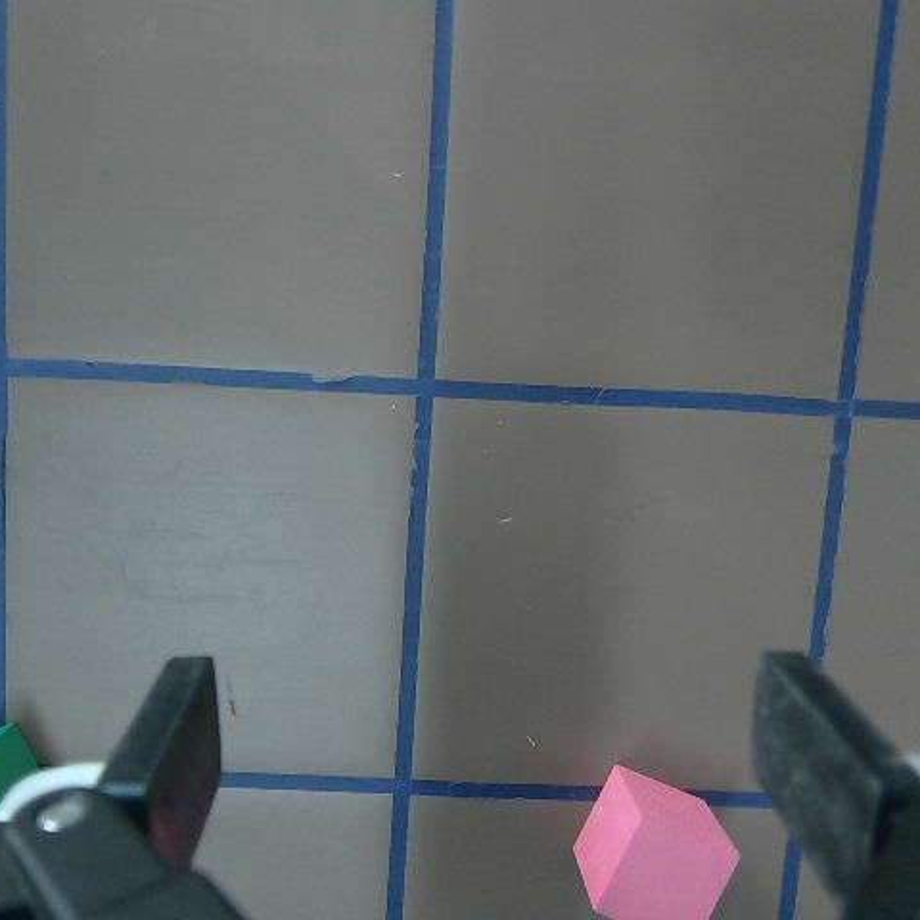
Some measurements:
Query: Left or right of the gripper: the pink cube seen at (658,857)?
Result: Right.
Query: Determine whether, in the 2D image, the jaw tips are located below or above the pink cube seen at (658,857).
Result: Above.
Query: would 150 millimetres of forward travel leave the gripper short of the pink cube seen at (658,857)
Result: Yes.
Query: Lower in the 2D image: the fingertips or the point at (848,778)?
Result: The point at (848,778).
